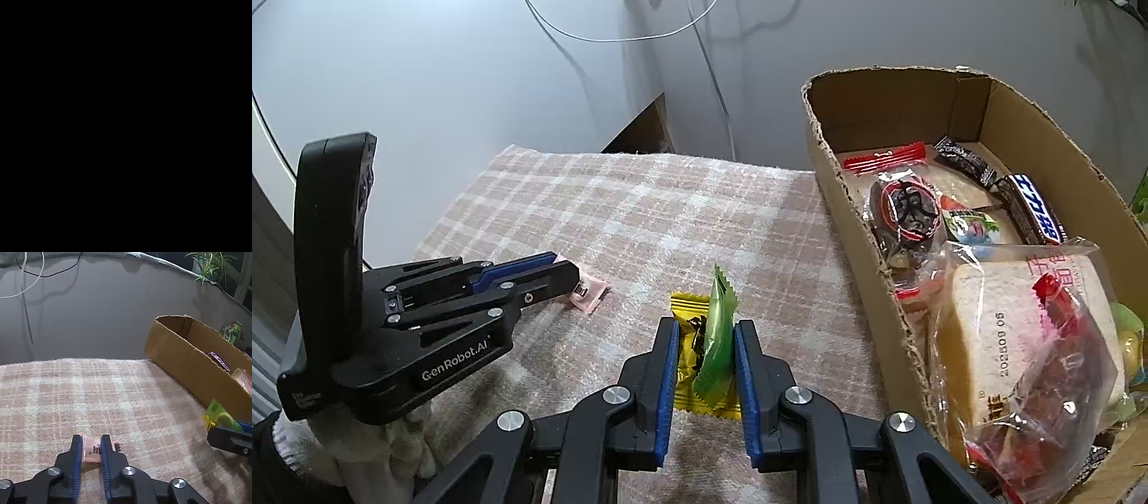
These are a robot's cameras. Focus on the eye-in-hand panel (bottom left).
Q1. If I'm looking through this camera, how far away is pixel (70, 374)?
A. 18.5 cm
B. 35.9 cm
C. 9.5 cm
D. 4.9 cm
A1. A

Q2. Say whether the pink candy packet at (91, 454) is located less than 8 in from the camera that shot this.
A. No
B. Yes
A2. B

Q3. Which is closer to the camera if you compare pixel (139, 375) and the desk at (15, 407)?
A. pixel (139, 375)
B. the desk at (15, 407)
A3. B

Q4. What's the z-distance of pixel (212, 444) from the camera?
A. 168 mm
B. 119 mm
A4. B

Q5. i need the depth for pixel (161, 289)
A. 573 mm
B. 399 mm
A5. A

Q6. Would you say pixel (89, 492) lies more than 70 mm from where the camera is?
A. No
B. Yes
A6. B

